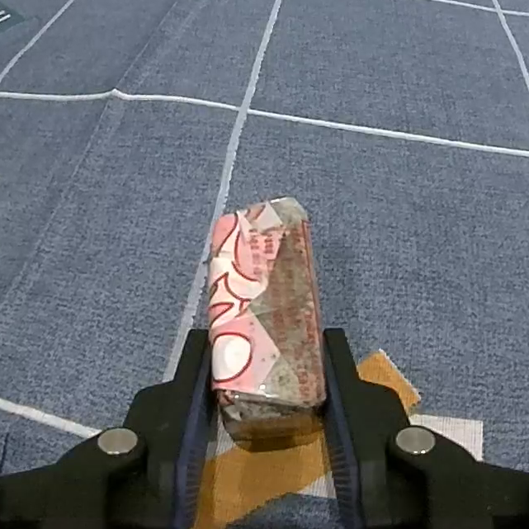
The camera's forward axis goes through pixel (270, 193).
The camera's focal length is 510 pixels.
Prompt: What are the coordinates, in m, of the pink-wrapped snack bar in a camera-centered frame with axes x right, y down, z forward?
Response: (0.001, 0.025, 0.103)

